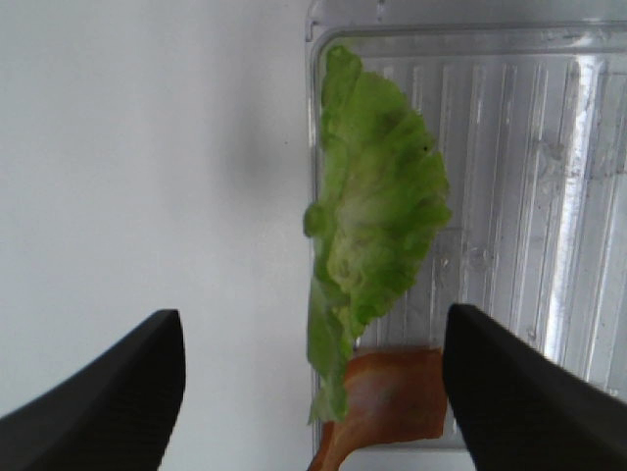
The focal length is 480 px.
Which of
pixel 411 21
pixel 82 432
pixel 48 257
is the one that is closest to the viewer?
pixel 82 432

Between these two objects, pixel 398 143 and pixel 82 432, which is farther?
pixel 398 143

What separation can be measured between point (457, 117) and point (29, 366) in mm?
213

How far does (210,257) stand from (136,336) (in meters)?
0.10

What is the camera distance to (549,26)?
17.8cm

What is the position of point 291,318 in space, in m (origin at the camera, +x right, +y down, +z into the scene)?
(-0.009, 0.045, 0.210)

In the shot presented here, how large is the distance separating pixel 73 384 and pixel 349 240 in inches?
4.41

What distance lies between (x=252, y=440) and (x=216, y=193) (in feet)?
0.39

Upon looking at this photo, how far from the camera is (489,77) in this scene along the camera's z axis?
183 mm

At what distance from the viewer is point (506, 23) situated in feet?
0.58

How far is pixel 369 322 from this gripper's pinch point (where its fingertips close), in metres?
0.09

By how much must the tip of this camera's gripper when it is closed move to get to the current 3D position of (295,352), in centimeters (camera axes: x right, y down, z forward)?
(-0.7, 3.0, 9.4)

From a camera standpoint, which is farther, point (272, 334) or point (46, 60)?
point (272, 334)

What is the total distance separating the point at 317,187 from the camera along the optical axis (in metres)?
0.20

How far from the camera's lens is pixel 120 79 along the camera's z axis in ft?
0.61

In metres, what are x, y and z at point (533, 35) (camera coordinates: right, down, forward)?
(0.081, -0.065, 0.179)

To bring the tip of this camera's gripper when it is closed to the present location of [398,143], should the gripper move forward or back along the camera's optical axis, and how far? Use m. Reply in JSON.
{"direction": "forward", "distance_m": 0.063}

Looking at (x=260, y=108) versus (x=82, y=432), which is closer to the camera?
(x=82, y=432)

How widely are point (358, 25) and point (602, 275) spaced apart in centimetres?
14.2

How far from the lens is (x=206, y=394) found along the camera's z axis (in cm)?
22.1

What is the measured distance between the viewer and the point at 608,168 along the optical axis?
19.1cm

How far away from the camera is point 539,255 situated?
200 millimetres

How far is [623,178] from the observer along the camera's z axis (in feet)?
0.63

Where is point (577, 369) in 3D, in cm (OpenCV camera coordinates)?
(11.6, 6.8, 21.3)

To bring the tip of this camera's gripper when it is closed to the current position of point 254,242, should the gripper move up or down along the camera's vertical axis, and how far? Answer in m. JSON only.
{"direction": "up", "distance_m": 0.020}

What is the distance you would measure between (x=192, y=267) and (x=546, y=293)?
149 mm

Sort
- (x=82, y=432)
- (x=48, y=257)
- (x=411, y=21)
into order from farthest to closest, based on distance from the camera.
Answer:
(x=48, y=257), (x=411, y=21), (x=82, y=432)
